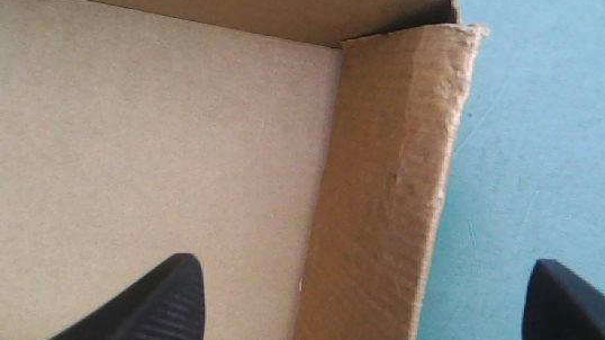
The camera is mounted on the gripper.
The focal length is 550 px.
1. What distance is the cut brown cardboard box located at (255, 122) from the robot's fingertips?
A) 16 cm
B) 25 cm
A
